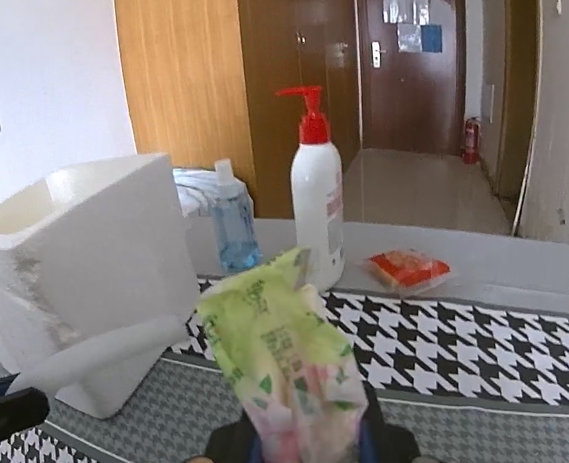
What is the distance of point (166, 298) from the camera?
326mm

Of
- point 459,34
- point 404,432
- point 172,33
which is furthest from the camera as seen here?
point 459,34

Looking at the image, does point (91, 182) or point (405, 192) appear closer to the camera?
point (91, 182)

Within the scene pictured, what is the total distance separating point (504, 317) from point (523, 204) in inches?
74.87

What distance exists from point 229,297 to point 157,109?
5.303 ft

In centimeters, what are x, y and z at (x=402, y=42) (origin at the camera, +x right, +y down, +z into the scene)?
(108.5, -188.8, 322.6)

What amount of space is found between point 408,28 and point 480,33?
0.69 metres

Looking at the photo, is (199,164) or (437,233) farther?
(199,164)

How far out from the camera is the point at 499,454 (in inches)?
7.42

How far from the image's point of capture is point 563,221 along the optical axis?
1.24 metres

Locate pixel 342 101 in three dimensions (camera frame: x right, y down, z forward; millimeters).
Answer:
(444, -1063, 2909)

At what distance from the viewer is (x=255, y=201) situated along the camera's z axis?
1560mm

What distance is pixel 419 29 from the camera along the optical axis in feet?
10.19

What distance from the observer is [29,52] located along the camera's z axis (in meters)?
1.02

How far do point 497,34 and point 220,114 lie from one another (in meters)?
2.33

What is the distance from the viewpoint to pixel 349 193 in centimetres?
270.4

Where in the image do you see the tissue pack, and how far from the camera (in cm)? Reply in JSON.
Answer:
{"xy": [289, 364], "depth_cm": 10.2}

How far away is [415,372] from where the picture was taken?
0.27 metres
